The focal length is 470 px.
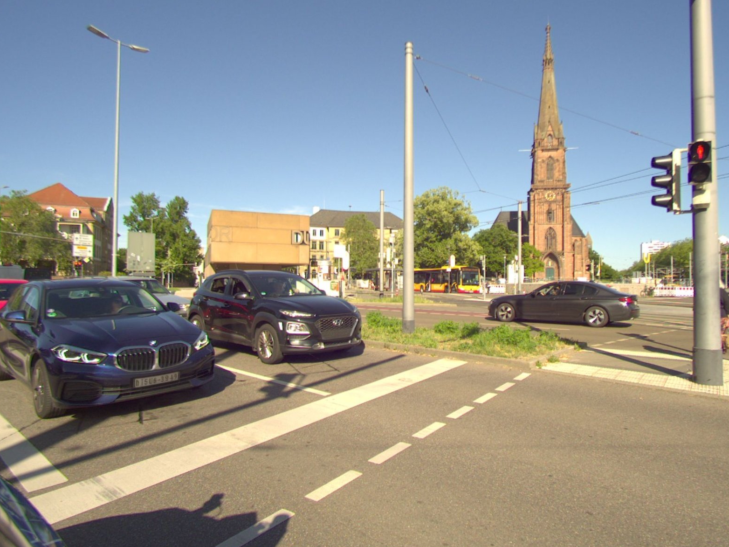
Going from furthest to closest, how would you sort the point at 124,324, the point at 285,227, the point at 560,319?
the point at 285,227, the point at 560,319, the point at 124,324

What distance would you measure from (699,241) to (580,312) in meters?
9.07

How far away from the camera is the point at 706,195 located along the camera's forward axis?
19.4 feet

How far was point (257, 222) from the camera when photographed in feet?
146

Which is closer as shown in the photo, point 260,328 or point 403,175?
point 260,328

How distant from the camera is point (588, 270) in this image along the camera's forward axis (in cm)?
4032

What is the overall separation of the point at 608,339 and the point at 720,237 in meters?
6.46

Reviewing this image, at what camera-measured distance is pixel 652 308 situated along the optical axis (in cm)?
1384

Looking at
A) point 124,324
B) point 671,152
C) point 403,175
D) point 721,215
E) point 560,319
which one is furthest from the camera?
point 560,319

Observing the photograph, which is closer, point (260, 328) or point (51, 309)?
point (51, 309)

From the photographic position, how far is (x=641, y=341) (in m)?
11.2

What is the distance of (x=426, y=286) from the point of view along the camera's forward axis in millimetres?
54127

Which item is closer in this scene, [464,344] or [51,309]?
[51,309]

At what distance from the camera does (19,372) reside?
6925 mm

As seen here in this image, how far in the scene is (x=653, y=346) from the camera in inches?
407

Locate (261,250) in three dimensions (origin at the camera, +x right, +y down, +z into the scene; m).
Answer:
(-9.80, -2.10, 44.52)

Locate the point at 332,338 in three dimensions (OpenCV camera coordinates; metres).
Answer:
(-0.55, 1.06, 7.90)

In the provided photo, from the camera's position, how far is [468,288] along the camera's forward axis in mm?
47263

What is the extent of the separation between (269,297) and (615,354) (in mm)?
6682

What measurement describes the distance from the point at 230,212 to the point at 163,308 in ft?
127

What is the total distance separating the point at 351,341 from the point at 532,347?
11.2 feet

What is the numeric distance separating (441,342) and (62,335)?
6.84 metres

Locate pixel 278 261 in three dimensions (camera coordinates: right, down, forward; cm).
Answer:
(-824, -115, 4509)
